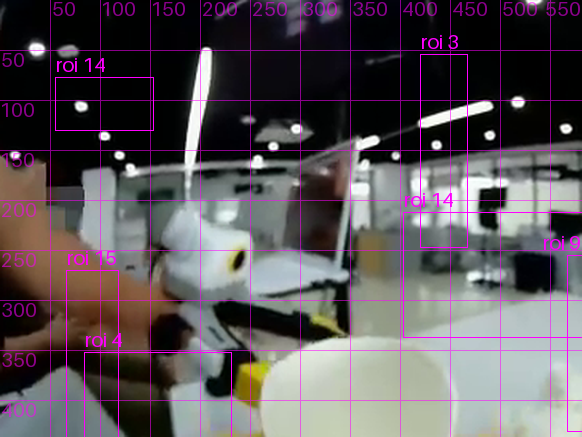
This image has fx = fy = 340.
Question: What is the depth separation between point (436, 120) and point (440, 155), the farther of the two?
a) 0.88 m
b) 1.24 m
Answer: a

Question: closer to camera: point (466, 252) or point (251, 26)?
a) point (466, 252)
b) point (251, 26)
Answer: b

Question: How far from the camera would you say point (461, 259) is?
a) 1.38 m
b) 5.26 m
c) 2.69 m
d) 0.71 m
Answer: b

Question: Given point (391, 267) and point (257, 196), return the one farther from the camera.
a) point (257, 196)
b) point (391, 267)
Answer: a

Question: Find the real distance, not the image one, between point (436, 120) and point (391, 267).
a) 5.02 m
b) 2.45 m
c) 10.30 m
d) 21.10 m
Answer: b

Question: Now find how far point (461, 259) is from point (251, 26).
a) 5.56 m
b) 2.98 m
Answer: a

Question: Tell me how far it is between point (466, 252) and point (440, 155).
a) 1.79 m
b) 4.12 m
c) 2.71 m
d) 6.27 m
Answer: a

